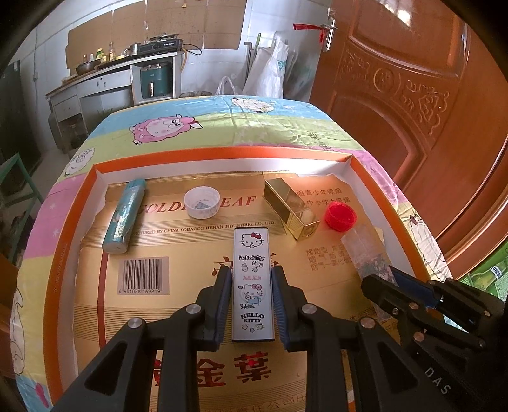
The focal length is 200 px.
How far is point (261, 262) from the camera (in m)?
0.126
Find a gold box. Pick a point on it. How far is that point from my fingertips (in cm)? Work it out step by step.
Where the fingertips would meet: pixel (252, 272), depth ~ 13.1 cm
Gold box: pixel (290, 208), depth ~ 15.2 cm
Ahead = object depth - fingertip depth = 15.2 - 13.1 = 2.1 cm
Right of the fingertips ~ 3.1 cm
Down from the fingertips ~ -4.5 cm
Total distance = sqrt(ahead**2 + right**2 + down**2) = sqrt(2.1**2 + 3.1**2 + (-4.5)**2) = 5.9 cm
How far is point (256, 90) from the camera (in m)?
1.086
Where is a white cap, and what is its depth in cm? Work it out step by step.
Location: (202, 202)
Opposite edges: (185, 206), (220, 199)
Apparent size = sqrt((220 - 185)**2 + (206 - 199)**2) = 36 px
Real size ~ 3.0 cm
Depth = focal length * real size / apparent size = 200 * 3.0 / 36 = 16.7 cm
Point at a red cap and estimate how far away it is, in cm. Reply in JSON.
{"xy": [340, 216], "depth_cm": 17.0}
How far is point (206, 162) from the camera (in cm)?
18.4
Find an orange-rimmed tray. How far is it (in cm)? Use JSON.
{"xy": [222, 152], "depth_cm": 18.1}
